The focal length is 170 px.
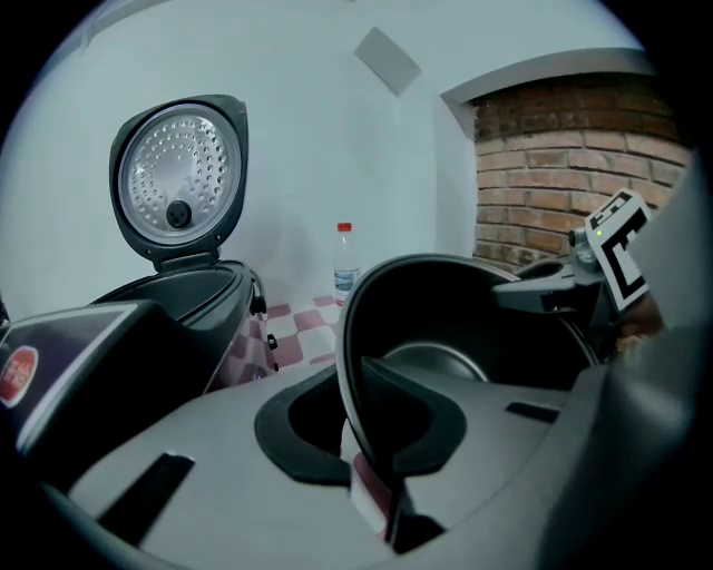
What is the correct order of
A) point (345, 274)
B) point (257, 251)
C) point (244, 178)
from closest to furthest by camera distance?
point (244, 178) < point (345, 274) < point (257, 251)

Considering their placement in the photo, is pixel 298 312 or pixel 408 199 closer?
pixel 298 312

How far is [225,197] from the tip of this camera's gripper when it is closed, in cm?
30.1

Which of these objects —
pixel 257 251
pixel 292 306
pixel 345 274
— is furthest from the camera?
pixel 292 306

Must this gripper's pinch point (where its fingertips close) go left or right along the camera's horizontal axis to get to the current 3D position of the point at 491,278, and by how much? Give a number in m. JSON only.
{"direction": "right", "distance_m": 0.153}

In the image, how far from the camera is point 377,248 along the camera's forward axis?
0.558 meters

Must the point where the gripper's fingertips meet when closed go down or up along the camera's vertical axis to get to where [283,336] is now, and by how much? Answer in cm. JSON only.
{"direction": "down", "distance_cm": 7.3}

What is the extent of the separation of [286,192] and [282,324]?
34.4 cm

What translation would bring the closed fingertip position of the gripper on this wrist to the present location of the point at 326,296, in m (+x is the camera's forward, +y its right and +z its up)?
(0.414, -0.093, 0.002)

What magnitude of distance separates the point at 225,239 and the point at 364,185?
0.415 m

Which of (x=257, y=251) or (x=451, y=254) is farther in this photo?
(x=451, y=254)

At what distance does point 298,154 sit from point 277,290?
0.383 metres

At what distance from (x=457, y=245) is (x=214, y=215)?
0.634 m

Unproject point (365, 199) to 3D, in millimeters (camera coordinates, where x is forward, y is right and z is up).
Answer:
(493, 38, 252)

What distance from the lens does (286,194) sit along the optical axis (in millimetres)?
399

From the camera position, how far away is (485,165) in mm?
405

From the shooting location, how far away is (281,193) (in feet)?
1.290

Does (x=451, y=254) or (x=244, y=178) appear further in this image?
(x=451, y=254)

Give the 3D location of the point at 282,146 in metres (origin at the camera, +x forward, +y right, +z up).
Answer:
(0.353, -0.188, 0.355)

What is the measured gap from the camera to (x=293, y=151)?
370 millimetres

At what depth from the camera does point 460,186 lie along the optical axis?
0.439 metres

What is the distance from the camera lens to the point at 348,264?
0.365 metres

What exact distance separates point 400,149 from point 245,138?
0.490 m

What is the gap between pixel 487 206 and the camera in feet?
1.449

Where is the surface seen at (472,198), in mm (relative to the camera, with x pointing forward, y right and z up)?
(469, 406, 280)

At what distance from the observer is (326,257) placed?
49.5 cm

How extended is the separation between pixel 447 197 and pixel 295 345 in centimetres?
56.1
